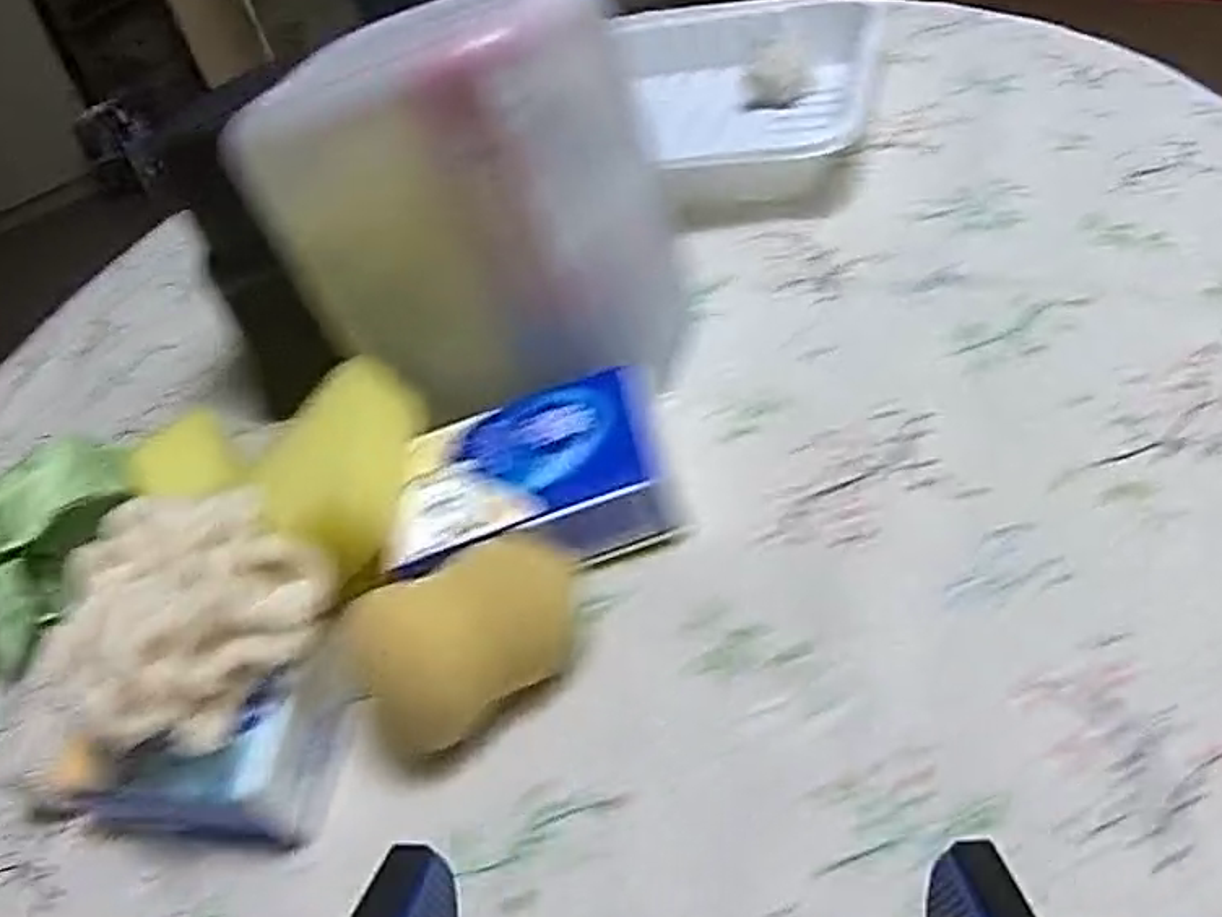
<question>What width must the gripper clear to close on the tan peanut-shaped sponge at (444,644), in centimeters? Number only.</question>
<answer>3.4</answer>
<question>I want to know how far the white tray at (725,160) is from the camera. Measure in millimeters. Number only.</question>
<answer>335</answer>
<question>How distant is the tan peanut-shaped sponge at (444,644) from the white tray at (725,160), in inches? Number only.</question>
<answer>8.7</answer>
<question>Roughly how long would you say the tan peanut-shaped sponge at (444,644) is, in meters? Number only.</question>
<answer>0.051</answer>
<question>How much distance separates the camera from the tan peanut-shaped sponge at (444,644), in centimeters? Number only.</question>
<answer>21.0</answer>
